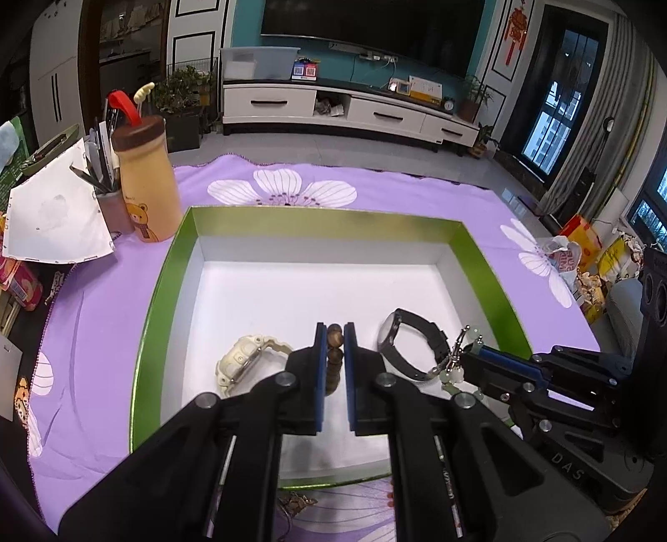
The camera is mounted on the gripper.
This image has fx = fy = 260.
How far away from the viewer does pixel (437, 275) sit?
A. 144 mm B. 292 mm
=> B
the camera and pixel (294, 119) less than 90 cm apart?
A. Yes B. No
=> B
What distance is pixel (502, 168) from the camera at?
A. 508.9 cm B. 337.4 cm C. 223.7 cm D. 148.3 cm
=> C
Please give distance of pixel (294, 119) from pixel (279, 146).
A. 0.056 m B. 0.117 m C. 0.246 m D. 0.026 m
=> C
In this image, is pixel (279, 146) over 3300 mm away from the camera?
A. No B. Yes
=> A
